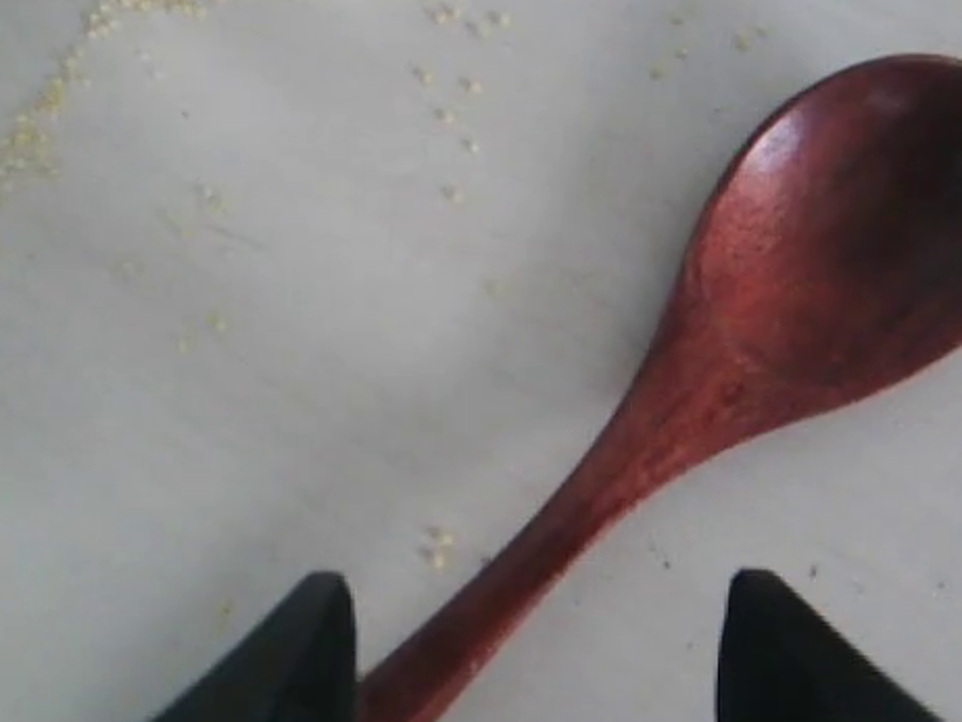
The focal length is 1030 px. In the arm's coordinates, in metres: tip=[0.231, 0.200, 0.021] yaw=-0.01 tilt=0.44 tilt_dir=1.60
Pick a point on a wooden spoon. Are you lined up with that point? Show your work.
Wooden spoon: at (862, 228)
Going straight down, the gripper lands at: (541, 605)
Error right in the image ≈ 0.047 m
Error up in the image ≈ 0.056 m
Image right, in the arm's axes = (cos(yaw), sin(yaw)) = (cos(-0.01), sin(-0.01)) = (1.000, -0.010)
Image up, in the arm's axes = (-sin(yaw), cos(yaw)) = (0.010, 1.000)
Move = error right × image right + error up × image up = 0.047 × (1.000, -0.010) + 0.056 × (0.010, 1.000) = (0.048, 0.056) m
New position = tip + move = (0.231, 0.200) + (0.048, 0.056) = (0.279, 0.256) m
Distance to move = √(0.048² + 0.056²) = 0.074 m
Lined up (within 0.02 m)? 0.074 ≥ 0.02, so no
